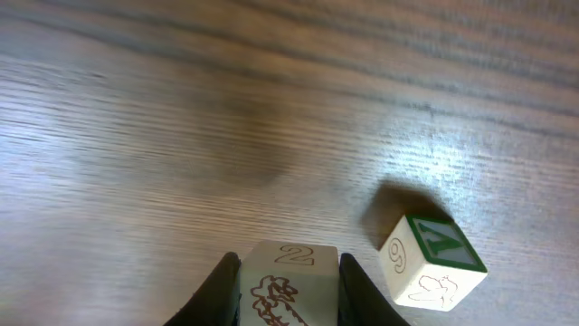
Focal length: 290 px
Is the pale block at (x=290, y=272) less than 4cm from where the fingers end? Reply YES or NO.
YES
